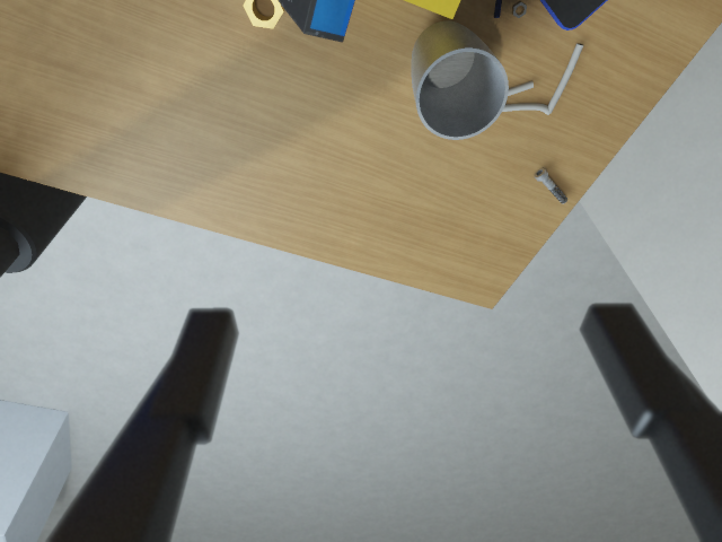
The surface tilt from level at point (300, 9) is 66 degrees.
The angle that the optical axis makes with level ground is 49 degrees.
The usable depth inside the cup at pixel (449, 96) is 8.4 cm.
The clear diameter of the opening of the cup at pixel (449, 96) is 5.7 cm.
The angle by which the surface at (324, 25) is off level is 23 degrees.
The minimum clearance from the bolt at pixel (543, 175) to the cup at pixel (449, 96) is 11.8 cm.
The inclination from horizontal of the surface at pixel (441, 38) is 88 degrees.
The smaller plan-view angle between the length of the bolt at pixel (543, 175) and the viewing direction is 46 degrees.
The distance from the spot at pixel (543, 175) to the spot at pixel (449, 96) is 12.6 cm.
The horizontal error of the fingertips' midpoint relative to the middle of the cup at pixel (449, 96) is 7.8 cm.
